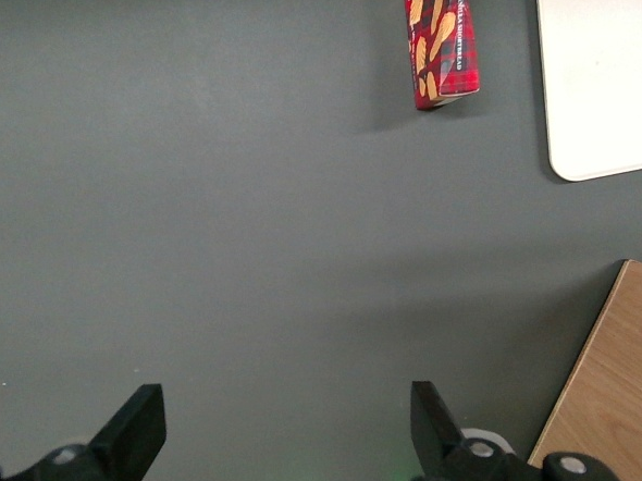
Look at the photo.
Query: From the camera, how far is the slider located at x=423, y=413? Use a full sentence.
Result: I can't spot any slider.
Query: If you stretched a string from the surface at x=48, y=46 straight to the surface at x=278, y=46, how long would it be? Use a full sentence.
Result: The segment joining the surface at x=48, y=46 and the surface at x=278, y=46 has a length of 28.0 cm.
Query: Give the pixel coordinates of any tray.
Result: x=602, y=82
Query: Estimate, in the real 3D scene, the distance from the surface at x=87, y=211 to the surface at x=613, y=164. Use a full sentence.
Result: Going straight from the surface at x=87, y=211 to the surface at x=613, y=164 covers 67.4 cm.
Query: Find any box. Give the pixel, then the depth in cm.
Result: x=441, y=46, 42.7 cm
